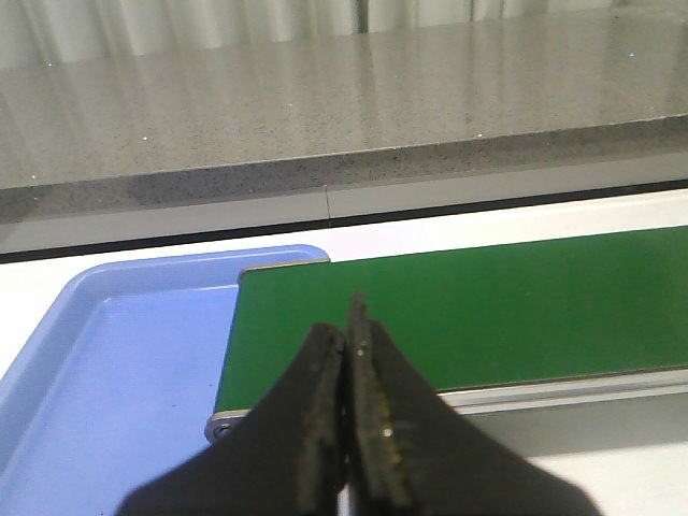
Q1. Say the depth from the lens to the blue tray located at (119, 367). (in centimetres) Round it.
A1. Approx. 46 cm

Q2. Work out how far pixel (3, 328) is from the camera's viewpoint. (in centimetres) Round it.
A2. Approx. 53 cm

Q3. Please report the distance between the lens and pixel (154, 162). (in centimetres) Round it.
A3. Approx. 61 cm

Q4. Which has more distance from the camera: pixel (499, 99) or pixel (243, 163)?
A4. Pixel (499, 99)

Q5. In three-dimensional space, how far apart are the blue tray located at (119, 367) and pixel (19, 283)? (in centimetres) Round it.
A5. Approx. 22 cm

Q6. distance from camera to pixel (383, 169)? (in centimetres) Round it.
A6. Approx. 61 cm

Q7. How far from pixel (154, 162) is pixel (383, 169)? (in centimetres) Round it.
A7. Approx. 26 cm

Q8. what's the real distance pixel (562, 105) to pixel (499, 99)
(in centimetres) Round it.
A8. Approx. 8 cm

